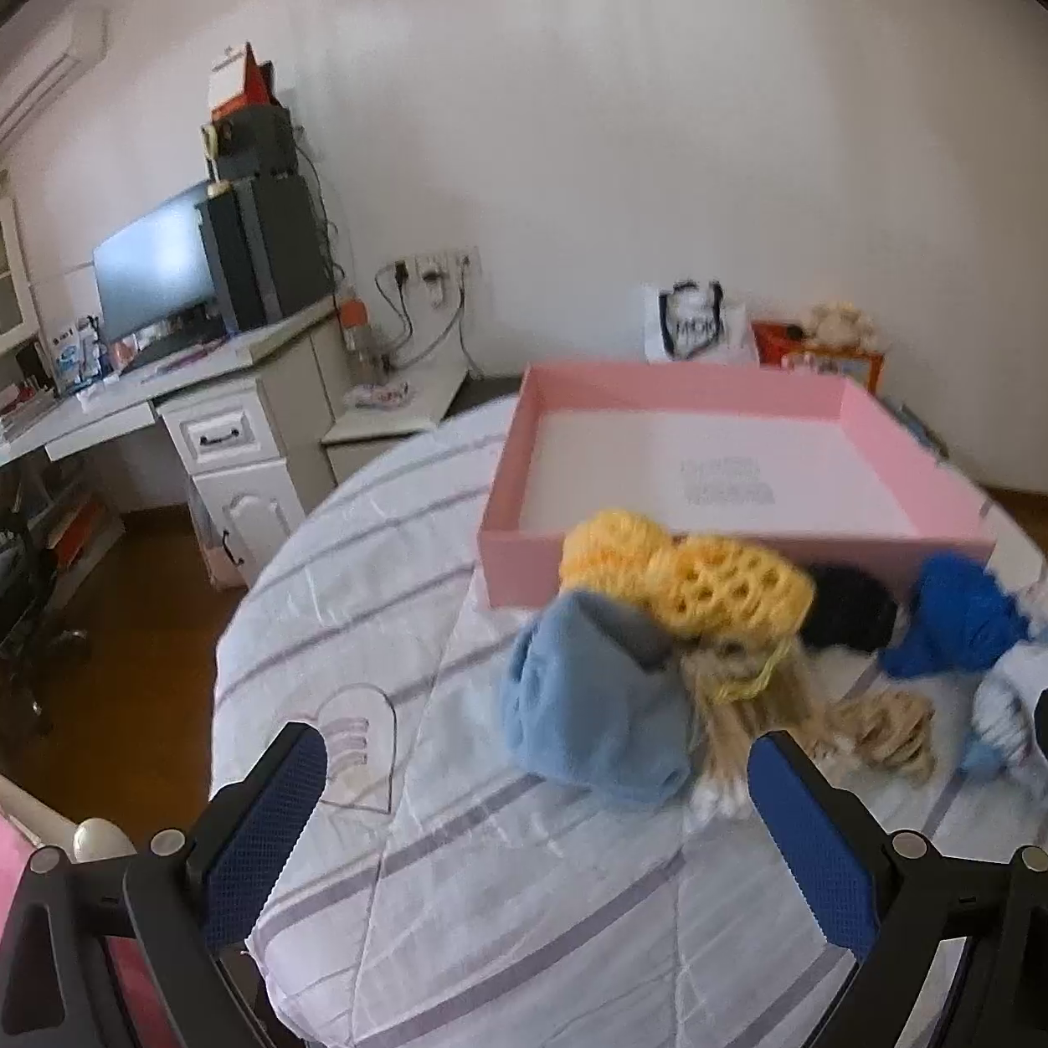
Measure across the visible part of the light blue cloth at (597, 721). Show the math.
Actual size ≈ 8.7 cm
Endpoints: (575, 785), (637, 609)
Apparent size = √((637 − 575)² + (785 − 609)²) = 187 px
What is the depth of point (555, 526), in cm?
41.2
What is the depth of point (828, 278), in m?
1.250
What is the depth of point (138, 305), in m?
1.250
